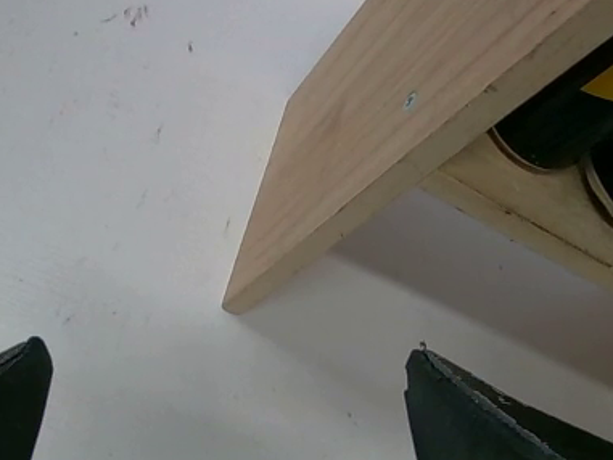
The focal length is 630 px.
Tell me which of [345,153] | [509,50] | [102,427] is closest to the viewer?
[509,50]

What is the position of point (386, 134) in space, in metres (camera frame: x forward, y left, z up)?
(0.296, -0.036, 0.043)

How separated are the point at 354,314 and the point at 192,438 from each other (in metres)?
0.161

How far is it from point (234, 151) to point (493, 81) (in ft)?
0.949

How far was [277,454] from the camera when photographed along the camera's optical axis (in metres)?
0.408

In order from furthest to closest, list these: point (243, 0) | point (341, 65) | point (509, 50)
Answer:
1. point (243, 0)
2. point (341, 65)
3. point (509, 50)

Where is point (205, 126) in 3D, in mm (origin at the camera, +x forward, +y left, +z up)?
(487, 78, 79)

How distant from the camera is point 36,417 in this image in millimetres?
136

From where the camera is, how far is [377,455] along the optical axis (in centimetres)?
44.4

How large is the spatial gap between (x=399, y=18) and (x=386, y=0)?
0.162ft

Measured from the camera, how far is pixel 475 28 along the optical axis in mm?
262

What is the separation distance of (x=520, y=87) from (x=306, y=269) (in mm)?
275

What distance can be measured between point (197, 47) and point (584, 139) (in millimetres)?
337

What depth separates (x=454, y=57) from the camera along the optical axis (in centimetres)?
26.6

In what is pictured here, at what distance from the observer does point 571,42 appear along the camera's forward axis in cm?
20.7

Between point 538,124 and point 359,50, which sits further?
point 359,50

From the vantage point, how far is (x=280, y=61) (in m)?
0.552

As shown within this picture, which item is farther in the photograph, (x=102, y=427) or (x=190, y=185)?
(x=190, y=185)

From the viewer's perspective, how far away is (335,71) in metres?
0.438

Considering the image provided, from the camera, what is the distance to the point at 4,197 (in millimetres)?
390

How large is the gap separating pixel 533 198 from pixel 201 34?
331mm

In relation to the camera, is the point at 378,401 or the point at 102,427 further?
the point at 378,401

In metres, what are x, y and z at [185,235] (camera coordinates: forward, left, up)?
(0.441, 0.086, -0.004)
